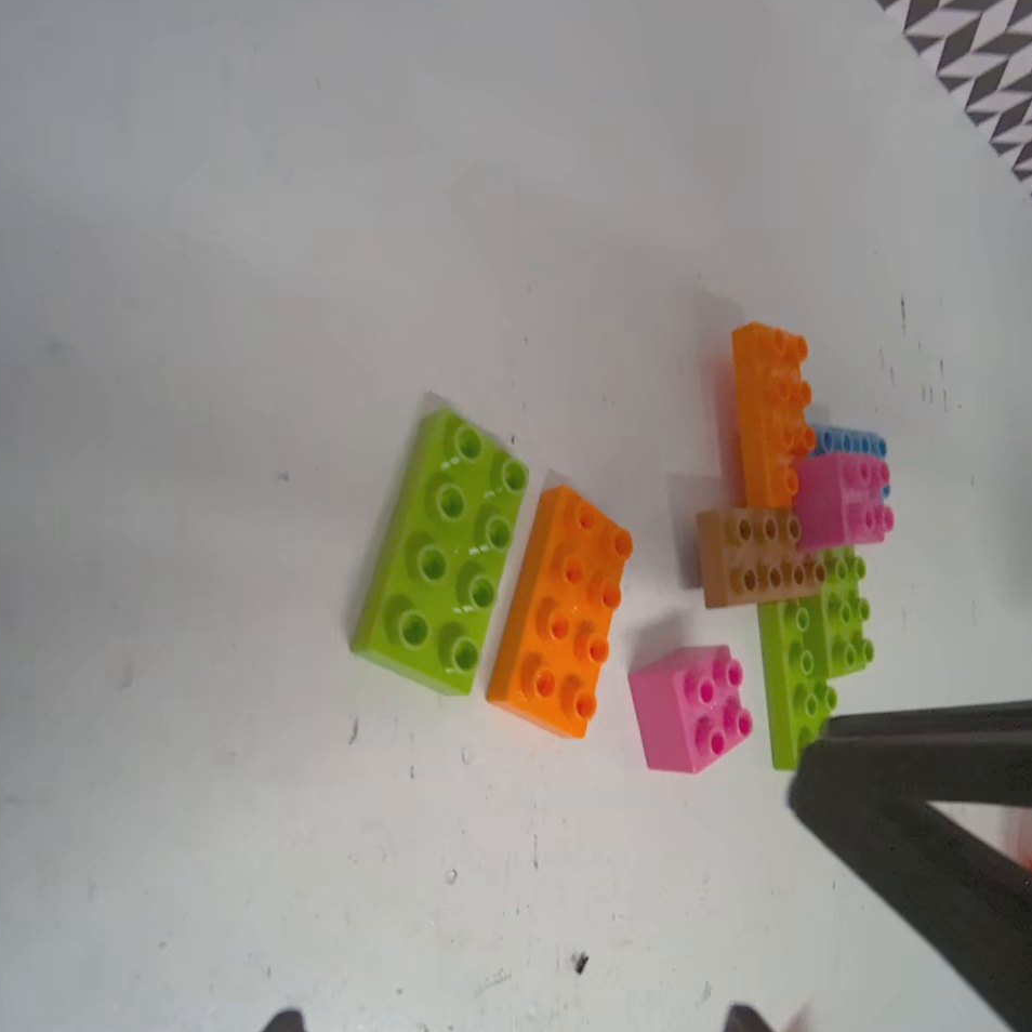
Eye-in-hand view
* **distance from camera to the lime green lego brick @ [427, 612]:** 18 cm.
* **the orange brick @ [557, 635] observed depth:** 21 cm.
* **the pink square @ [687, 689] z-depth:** 23 cm.
